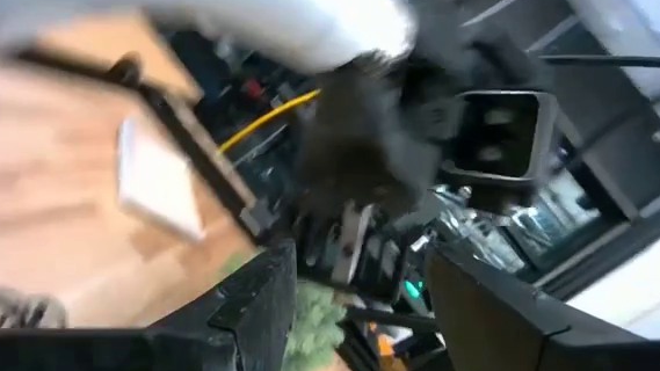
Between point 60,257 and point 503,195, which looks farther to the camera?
point 60,257

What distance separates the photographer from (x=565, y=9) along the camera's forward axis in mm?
3234

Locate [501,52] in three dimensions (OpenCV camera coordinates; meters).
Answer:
(0.106, -0.082, 0.235)

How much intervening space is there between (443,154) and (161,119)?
634 millimetres

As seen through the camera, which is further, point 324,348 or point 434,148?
point 324,348

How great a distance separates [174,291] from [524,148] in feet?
1.222

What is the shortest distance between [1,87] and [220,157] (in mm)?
466

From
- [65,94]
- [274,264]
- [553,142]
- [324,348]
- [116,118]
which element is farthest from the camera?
[116,118]

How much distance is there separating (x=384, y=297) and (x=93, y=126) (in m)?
0.468

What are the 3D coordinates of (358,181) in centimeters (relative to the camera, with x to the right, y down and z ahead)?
(1.2, -0.2, 15.8)

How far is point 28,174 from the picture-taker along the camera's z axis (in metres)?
0.335

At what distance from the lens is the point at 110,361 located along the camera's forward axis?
3.4 centimetres

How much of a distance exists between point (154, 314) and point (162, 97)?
498 millimetres

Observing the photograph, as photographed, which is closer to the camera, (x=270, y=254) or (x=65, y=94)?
(x=270, y=254)

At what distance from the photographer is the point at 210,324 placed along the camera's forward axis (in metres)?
0.058

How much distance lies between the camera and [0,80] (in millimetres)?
386

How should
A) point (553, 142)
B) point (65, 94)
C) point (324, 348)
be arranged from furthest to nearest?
point (65, 94)
point (324, 348)
point (553, 142)

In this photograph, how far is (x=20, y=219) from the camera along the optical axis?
0.296 meters

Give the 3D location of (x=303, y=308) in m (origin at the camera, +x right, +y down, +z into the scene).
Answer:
(-0.025, 0.117, 0.352)

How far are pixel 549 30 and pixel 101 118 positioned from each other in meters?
3.737

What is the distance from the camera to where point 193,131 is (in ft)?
2.480

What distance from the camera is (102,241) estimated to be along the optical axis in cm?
36.1

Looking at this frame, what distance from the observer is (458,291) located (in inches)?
3.26
